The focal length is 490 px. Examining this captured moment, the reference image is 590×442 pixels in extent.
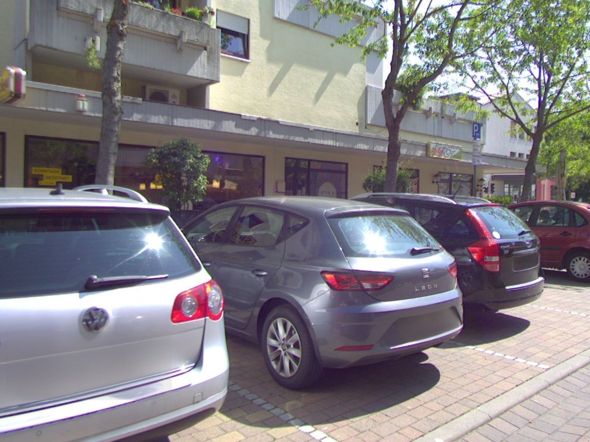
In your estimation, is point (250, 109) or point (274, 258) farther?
point (250, 109)

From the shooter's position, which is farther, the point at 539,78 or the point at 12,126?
the point at 539,78

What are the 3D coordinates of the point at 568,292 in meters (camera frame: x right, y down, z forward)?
(4.43, 1.11, 8.03)

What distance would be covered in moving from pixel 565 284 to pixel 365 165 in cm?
998

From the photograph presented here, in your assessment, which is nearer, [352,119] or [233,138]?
[233,138]

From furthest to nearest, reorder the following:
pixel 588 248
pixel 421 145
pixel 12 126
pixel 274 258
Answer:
pixel 421 145
pixel 12 126
pixel 588 248
pixel 274 258

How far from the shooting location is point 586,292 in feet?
26.3

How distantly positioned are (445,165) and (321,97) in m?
7.58

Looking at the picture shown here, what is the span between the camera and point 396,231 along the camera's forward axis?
15.8ft

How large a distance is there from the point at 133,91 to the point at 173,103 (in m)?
1.08

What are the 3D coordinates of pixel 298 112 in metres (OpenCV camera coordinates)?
(0.12, -3.41, 15.99)

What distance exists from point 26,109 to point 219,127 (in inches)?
158

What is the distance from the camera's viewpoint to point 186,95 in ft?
44.0

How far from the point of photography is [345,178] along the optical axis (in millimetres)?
17737

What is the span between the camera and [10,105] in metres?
8.94

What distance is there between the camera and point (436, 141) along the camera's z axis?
68.4 feet

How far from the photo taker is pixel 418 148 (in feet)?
55.0

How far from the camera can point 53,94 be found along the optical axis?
30.8 ft

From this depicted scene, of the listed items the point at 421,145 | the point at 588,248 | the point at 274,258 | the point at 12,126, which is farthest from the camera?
the point at 421,145

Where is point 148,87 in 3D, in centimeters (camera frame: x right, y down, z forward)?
(-356, -313, 1194)

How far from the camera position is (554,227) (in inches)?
386

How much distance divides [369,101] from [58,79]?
10.6 metres

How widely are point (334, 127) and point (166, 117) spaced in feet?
16.7
